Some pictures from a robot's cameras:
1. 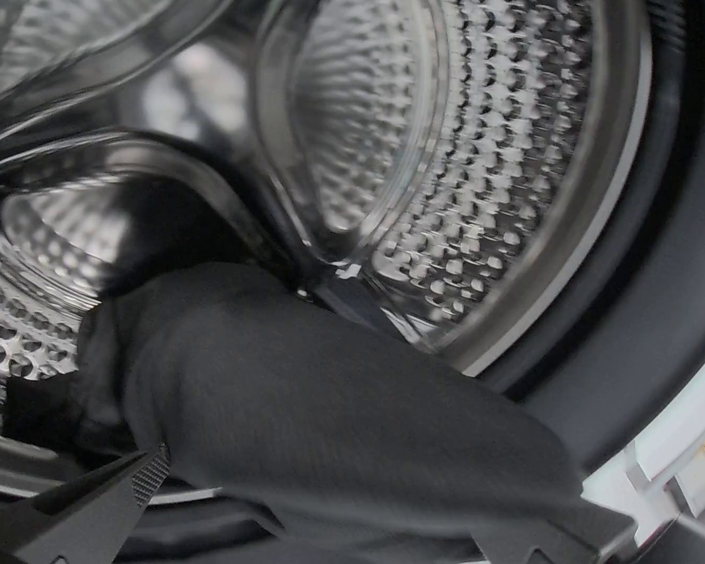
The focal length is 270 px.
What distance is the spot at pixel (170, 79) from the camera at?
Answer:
Approximately 13.8 cm
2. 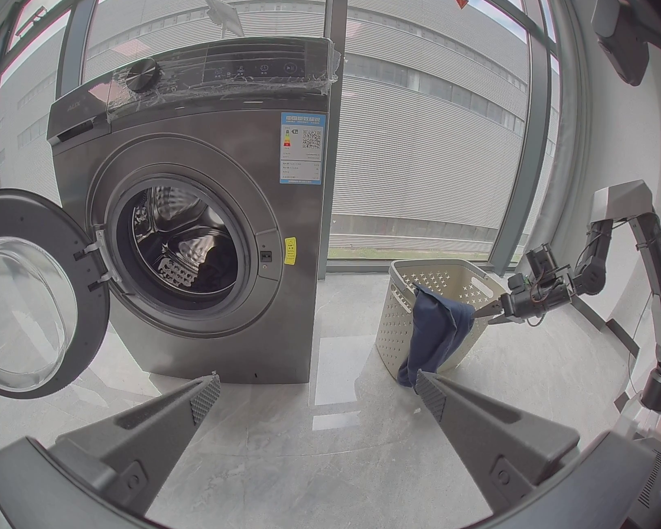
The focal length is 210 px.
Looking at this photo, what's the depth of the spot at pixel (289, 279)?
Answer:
Approximately 41.0 cm
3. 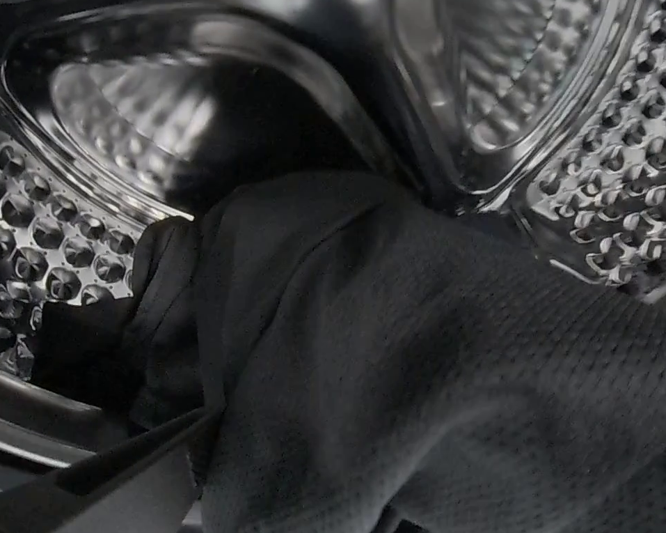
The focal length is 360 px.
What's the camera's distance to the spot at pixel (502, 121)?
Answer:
Approximately 25.1 cm
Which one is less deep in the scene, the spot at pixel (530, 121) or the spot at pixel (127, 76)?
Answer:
The spot at pixel (127, 76)
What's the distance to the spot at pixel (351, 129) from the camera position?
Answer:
Approximately 22.4 cm
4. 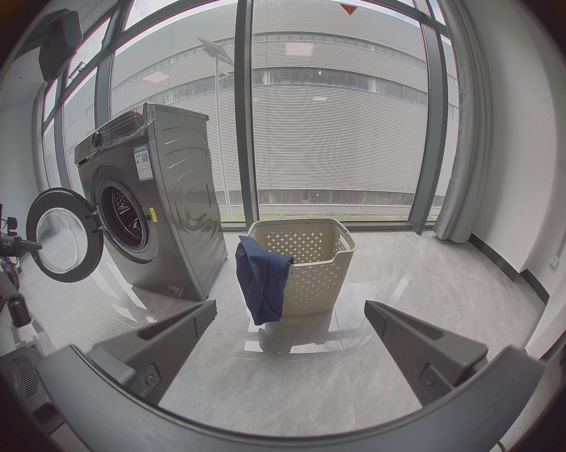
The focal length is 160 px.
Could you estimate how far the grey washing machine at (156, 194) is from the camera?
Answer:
Approximately 42.1 cm
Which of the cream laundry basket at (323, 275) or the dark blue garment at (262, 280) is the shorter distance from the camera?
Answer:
The dark blue garment
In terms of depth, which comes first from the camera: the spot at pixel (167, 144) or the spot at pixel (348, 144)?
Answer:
The spot at pixel (167, 144)
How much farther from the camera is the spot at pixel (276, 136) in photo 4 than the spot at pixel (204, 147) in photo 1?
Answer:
84.7 cm
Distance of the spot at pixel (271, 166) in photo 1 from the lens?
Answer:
Approximately 21.9 cm
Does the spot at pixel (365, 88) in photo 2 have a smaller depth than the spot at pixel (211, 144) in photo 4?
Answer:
Yes
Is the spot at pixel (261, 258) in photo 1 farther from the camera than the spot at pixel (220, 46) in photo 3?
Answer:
Yes
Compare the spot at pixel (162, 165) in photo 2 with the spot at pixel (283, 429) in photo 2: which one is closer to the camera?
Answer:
The spot at pixel (162, 165) in photo 2
